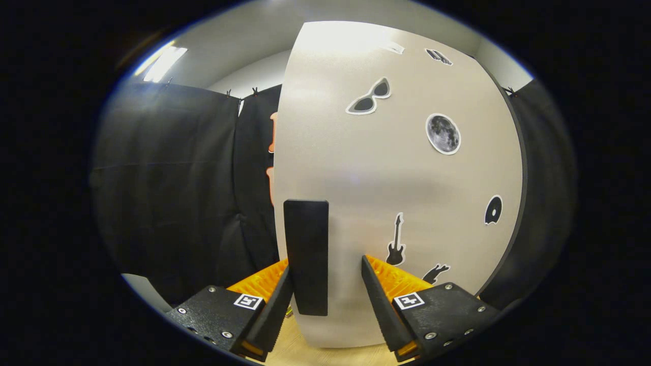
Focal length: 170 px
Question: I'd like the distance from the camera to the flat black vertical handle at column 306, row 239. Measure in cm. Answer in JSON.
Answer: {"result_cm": 11.2}

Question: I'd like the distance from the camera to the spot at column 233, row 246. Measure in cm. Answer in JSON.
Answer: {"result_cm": 101.4}

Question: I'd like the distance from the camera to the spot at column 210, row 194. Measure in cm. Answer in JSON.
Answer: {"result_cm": 93.3}

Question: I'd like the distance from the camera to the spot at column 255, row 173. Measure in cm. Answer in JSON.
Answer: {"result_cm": 101.9}

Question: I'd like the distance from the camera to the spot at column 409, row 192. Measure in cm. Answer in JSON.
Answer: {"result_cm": 13.3}

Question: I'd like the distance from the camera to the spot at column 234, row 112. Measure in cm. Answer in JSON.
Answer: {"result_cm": 102.7}

